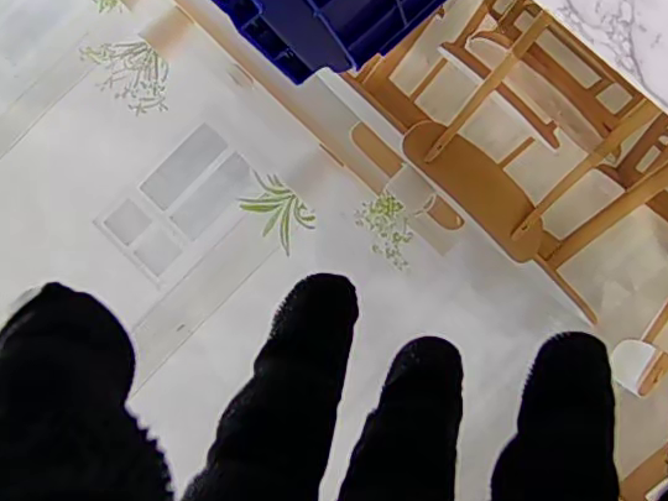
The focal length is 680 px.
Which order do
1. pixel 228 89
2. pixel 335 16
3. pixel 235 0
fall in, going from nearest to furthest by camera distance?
pixel 235 0 → pixel 335 16 → pixel 228 89

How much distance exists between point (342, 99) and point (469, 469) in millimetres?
395

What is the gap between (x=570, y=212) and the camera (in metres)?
0.672

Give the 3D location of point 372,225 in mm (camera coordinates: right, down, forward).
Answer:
(40, -26, 681)

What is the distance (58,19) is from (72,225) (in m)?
0.214

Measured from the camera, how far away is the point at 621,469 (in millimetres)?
678

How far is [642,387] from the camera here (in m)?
0.670

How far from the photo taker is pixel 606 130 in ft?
2.118

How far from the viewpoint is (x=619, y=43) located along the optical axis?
37.9cm

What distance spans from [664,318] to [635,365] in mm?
55

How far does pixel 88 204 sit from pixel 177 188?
9.1 cm

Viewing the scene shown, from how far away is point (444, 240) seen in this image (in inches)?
26.75

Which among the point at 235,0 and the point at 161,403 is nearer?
the point at 235,0

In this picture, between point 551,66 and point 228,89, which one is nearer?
point 551,66

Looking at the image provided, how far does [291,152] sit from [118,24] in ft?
0.735

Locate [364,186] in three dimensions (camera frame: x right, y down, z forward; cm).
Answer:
(3.1, -6.6, 68.4)

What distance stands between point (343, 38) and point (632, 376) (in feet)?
1.776

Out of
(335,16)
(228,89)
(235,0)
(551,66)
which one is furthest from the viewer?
(228,89)

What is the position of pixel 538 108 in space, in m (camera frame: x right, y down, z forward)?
(0.204, -0.142, 0.660)

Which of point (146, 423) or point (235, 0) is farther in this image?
point (146, 423)

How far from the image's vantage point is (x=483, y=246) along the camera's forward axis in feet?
2.226

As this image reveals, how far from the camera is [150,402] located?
2.229ft

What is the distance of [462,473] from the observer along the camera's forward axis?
0.687 m
